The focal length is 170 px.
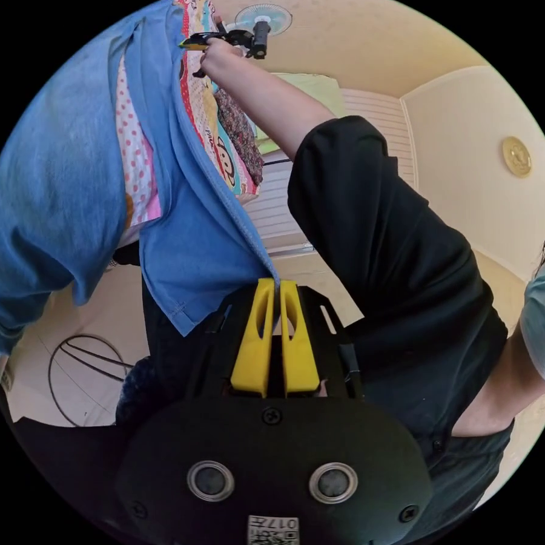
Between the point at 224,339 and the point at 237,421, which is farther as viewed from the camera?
the point at 224,339

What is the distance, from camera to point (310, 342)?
2.94 inches

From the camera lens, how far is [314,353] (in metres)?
0.069

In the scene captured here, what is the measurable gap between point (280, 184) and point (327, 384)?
244.6 cm

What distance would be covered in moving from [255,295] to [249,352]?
0.039 metres

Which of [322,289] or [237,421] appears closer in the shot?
[237,421]

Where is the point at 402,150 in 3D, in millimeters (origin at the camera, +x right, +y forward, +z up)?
(1954, 1762, 1929)

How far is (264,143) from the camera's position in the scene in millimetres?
1713

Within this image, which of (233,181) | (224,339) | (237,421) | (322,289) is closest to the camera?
(237,421)

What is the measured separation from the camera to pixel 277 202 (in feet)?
7.542

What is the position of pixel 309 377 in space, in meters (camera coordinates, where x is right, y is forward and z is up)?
(0.015, 0.060, -0.043)

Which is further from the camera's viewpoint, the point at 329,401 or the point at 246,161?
the point at 246,161

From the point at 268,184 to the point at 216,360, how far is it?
8.035 feet

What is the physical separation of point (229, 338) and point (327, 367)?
1.85 inches

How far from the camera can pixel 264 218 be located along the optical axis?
96.01 inches

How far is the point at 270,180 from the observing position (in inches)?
84.39

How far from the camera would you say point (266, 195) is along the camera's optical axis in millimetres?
2256

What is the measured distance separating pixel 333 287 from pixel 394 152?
98.72 inches

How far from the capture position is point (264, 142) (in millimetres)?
1698

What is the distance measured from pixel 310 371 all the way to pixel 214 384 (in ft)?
0.131

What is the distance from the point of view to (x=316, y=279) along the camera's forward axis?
126.3 centimetres

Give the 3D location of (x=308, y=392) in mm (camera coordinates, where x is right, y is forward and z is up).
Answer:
(14, 57, -47)

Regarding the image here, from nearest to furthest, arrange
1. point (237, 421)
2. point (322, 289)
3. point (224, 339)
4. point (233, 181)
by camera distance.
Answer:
point (237, 421)
point (224, 339)
point (233, 181)
point (322, 289)
